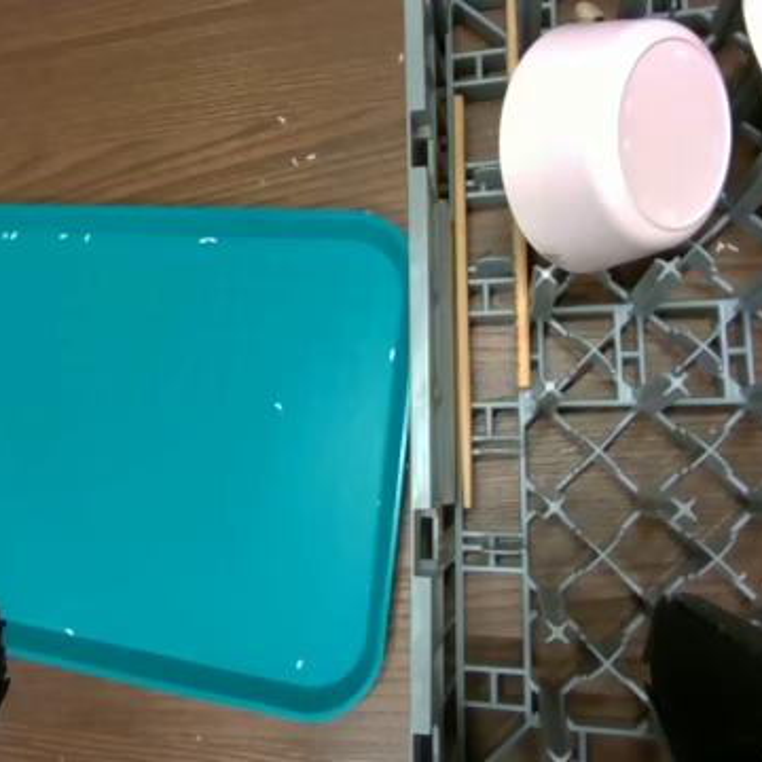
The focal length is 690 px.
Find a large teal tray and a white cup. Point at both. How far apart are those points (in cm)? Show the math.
Large teal tray: at (128, 437), depth ≈ 45.8 cm
White cup: at (617, 117), depth ≈ 27.8 cm
Gap across the image ≈ 29.0 cm
Depth gap = 45.8 - 27.8 = 18.0 cm
Total distance = √(gap across the image² + depth gap²) = √(29.0² + 18.0²) = 34.1 cm
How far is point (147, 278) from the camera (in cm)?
47.2
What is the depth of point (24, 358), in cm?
48.8
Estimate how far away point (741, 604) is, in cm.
34.5
